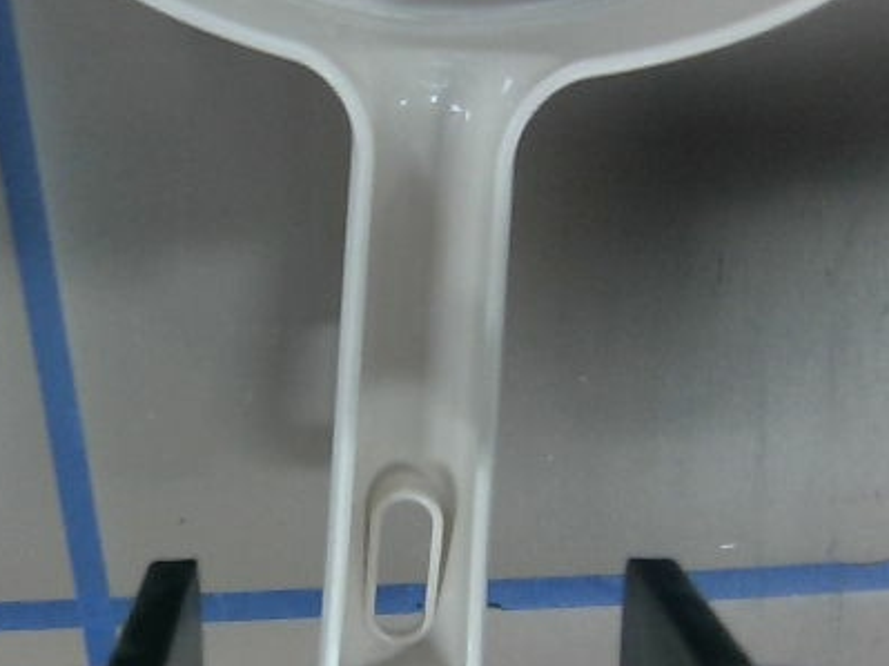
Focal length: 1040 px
The handle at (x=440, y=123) lies ahead of the gripper tips, along the gripper axis, by 5.8 centimetres.
The arm's lateral step to align the jaws with the handle is 0.6 centimetres right.
In end-effector coordinates, the vertical delta from the gripper's pointing axis to the handle is 7.1 centimetres up.
